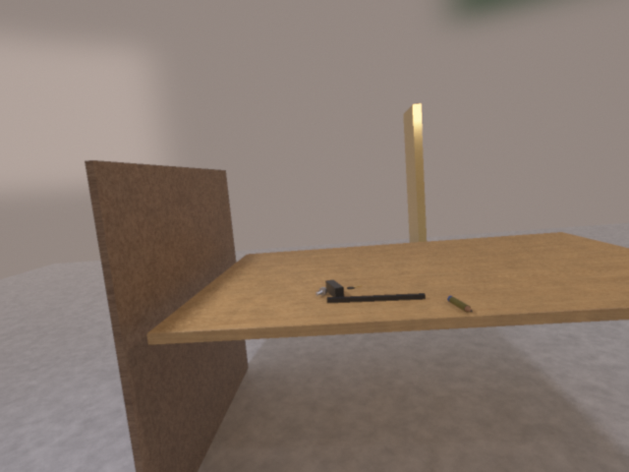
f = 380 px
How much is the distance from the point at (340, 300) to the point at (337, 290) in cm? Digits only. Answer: 3.7
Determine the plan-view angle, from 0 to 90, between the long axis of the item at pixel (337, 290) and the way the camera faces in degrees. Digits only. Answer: 14
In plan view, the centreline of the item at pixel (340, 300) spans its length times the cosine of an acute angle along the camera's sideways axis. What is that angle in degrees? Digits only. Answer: 7
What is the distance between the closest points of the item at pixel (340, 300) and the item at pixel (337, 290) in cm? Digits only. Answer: 1.4
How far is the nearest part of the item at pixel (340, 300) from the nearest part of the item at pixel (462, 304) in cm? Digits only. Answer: 5.7
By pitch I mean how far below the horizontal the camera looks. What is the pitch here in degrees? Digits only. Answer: 8
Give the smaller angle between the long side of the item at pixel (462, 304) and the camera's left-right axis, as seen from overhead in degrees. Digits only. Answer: 82
